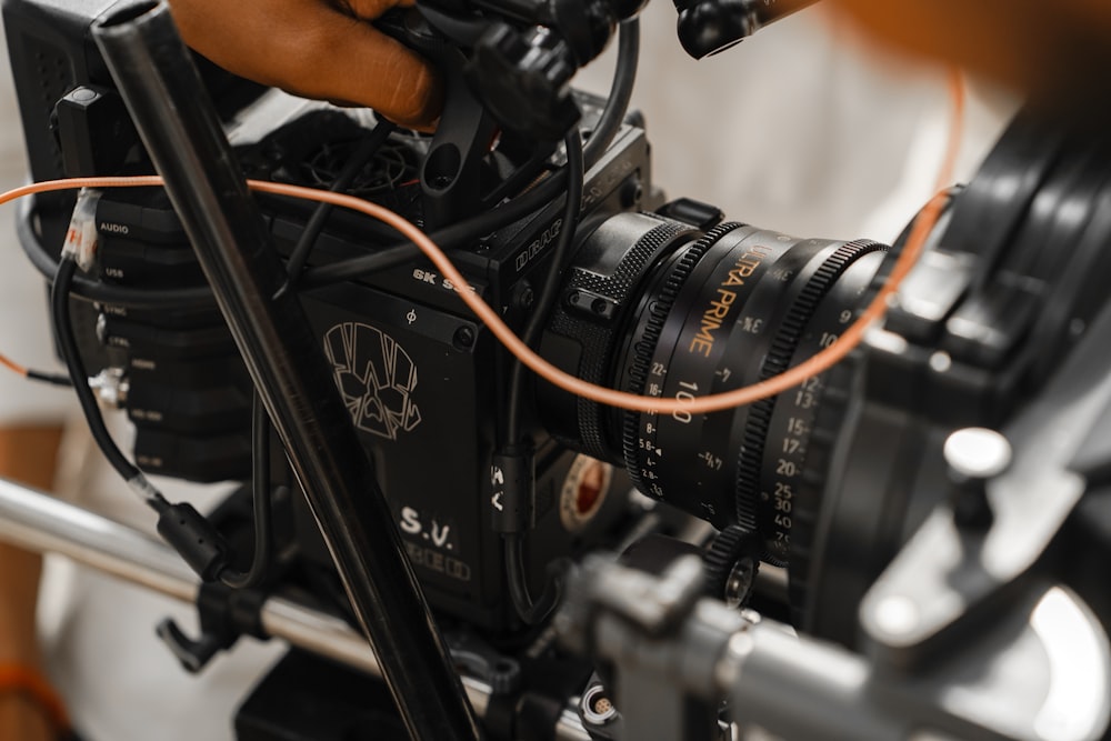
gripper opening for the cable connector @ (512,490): 1.4 centimeters
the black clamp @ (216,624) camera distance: 72.1 centimeters
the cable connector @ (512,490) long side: 2.6 centimeters
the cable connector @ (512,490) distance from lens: 62.9 centimeters
